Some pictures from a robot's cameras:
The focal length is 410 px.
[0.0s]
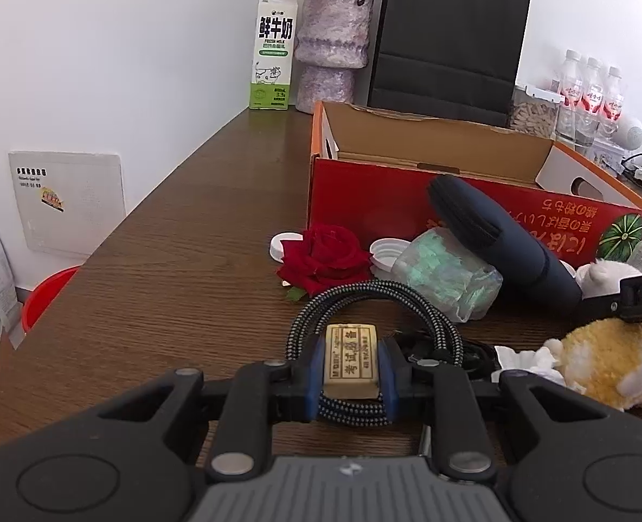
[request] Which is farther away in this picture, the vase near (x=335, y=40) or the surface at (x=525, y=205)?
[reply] The vase near (x=335, y=40)
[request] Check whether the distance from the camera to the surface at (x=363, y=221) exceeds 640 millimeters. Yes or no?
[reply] No
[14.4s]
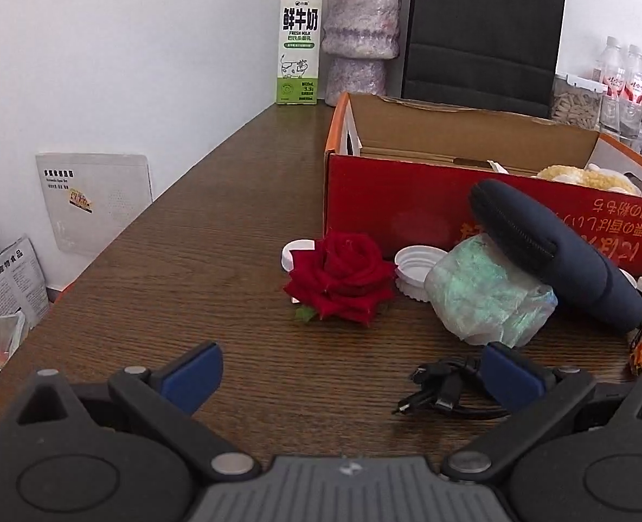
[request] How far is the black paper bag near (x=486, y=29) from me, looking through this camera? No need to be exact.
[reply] 540 millimeters
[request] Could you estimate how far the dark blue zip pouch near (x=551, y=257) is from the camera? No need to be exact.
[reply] 156 millimeters
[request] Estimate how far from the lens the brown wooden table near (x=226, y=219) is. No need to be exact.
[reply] 316 millimeters
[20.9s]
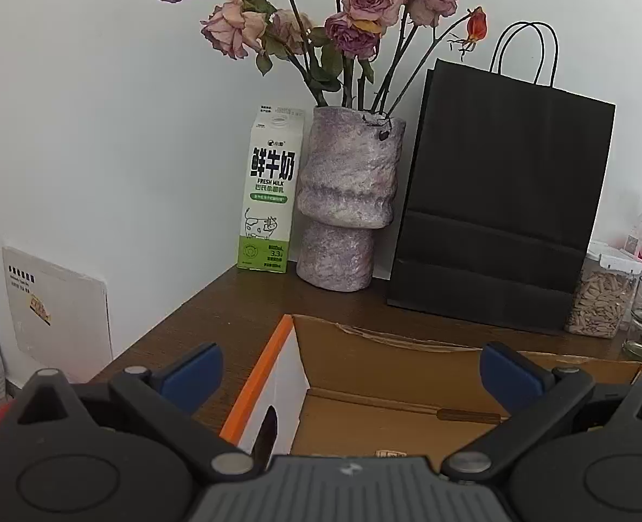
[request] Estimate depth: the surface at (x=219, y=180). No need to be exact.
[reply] 665 millimeters
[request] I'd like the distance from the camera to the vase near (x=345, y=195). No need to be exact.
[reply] 503 millimeters
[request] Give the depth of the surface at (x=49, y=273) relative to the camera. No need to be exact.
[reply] 828 millimeters
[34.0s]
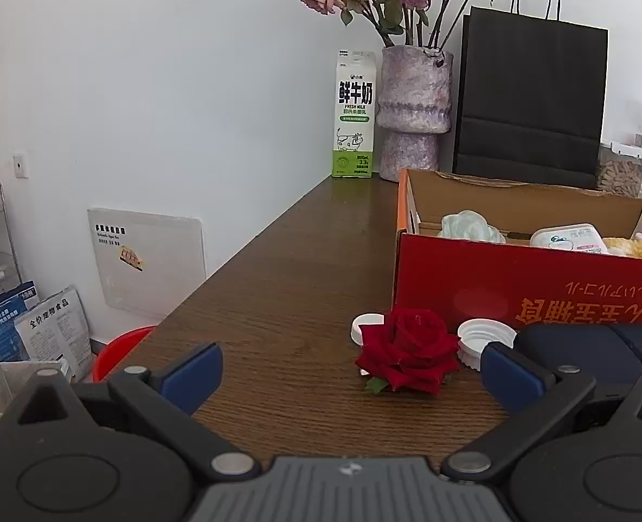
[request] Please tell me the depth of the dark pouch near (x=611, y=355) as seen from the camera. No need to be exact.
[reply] 182 millimeters
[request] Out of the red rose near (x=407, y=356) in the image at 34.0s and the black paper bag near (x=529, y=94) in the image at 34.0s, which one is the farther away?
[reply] The black paper bag
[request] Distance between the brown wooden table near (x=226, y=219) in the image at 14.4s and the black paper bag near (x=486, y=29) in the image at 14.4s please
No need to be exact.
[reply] 531 millimeters
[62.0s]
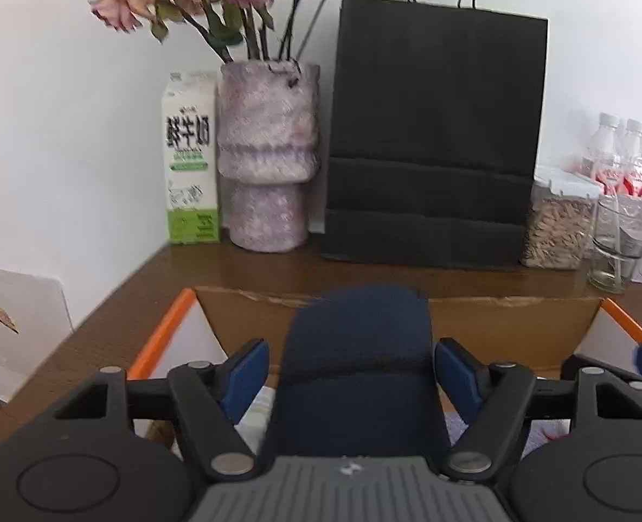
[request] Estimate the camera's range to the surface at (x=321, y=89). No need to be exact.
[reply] 504 millimeters
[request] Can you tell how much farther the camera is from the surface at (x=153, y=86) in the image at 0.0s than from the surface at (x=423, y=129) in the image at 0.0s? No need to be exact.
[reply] 315 millimeters
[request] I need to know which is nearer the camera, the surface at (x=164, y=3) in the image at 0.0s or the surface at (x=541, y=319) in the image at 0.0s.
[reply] The surface at (x=541, y=319) in the image at 0.0s
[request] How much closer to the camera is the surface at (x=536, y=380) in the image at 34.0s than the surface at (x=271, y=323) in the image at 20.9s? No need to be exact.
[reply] 352 millimeters
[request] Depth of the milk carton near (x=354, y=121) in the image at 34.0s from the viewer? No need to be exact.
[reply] 687 millimeters
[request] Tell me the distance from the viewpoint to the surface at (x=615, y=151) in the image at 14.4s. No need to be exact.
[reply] 368 millimeters
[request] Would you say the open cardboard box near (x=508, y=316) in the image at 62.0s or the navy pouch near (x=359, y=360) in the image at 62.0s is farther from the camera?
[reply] The open cardboard box
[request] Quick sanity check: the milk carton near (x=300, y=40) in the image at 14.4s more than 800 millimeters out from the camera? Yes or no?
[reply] No
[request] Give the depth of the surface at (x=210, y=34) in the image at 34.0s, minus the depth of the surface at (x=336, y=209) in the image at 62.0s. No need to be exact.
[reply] 298 millimeters
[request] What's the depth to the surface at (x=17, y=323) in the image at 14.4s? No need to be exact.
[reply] 744 millimeters
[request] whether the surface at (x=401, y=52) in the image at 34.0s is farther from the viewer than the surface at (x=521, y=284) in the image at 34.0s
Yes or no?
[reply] Yes
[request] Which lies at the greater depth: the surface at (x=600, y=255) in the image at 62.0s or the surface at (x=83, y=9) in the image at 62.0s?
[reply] The surface at (x=83, y=9) in the image at 62.0s
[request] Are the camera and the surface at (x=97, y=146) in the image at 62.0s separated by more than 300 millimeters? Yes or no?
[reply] Yes
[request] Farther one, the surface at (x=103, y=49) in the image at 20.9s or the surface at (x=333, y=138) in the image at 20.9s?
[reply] The surface at (x=103, y=49) in the image at 20.9s
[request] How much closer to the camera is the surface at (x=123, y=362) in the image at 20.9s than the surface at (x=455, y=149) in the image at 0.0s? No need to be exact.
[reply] 165 millimeters
